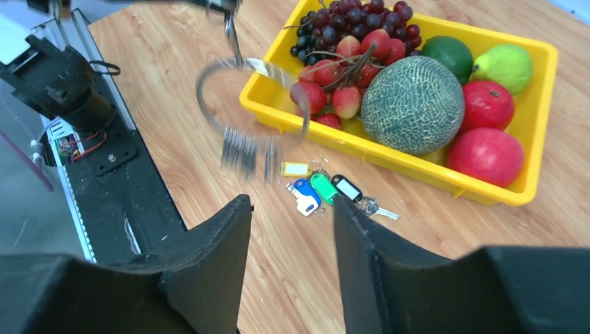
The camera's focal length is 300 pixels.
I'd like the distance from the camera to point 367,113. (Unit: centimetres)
Somewhere near 36.3 centimetres.
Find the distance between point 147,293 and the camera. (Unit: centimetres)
5.0 centimetres, roughly.
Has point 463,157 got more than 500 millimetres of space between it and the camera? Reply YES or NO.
NO
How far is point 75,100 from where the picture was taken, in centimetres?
That's 40.3 centimetres.
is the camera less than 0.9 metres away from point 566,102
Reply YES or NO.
YES
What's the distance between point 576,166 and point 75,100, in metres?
roughly 0.677 metres
